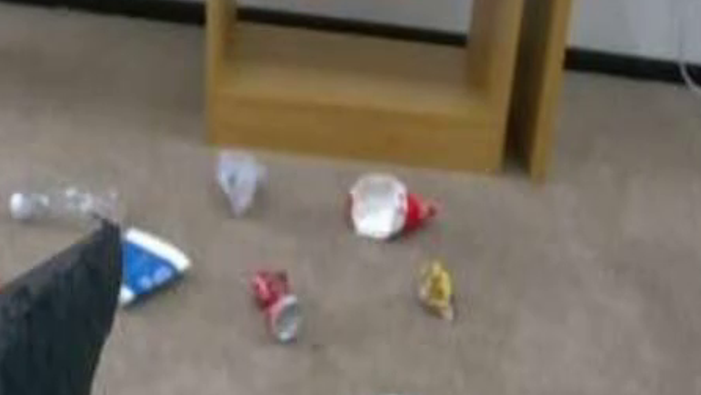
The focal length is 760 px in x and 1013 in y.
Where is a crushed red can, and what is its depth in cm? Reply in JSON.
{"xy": [275, 298], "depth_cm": 105.7}
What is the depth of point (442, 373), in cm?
102.2
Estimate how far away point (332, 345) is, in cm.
104.0
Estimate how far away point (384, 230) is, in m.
1.26
